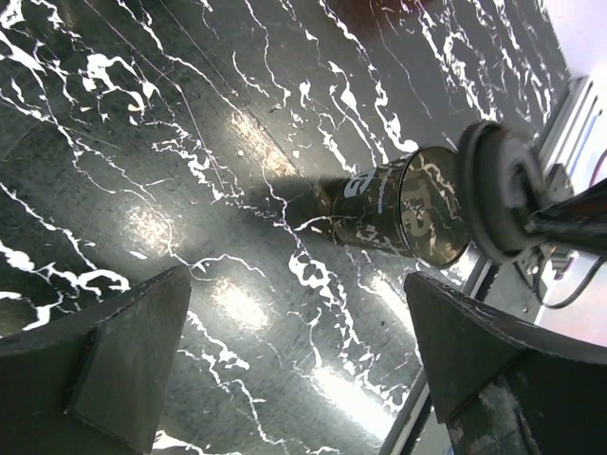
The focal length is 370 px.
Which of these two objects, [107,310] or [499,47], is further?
[499,47]

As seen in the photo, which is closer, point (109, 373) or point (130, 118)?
point (109, 373)

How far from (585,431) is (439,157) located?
0.664ft

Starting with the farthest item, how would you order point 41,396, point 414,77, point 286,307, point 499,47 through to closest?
point 499,47 → point 414,77 → point 286,307 → point 41,396

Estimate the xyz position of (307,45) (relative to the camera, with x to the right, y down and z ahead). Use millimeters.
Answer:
(2, -157, 311)

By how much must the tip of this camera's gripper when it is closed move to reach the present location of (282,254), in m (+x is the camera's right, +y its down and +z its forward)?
(-0.016, 0.000, 0.147)

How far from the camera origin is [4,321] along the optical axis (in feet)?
0.652

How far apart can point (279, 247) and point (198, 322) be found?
0.271ft

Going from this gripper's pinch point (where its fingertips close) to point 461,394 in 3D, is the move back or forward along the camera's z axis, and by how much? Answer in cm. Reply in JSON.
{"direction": "back", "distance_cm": 4.9}

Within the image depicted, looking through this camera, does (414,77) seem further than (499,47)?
No

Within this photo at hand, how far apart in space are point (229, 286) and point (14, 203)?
13.8cm

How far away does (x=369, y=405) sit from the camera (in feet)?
1.139

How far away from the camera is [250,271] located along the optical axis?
280 mm

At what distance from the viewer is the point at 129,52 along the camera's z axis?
234mm

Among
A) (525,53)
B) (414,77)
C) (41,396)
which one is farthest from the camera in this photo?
(525,53)

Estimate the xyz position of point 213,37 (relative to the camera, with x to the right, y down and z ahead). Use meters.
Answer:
(-0.066, -0.140, 0.265)

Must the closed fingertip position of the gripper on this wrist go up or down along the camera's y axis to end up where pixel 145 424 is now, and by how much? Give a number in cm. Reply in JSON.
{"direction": "down", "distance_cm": 3.7}

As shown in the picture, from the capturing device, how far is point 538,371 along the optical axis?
6.8 centimetres

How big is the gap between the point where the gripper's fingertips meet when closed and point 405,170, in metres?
0.126

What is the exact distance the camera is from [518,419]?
0.074 metres

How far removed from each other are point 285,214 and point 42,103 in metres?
0.171

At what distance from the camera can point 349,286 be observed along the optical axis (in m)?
0.335

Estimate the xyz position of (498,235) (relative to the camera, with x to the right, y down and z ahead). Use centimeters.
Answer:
(10.8, 0.3, 20.6)

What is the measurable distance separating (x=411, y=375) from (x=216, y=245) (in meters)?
0.250

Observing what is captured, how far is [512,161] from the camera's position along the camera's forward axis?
0.699 ft

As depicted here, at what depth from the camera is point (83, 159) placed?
0.722 feet

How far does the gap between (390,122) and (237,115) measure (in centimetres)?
16.3
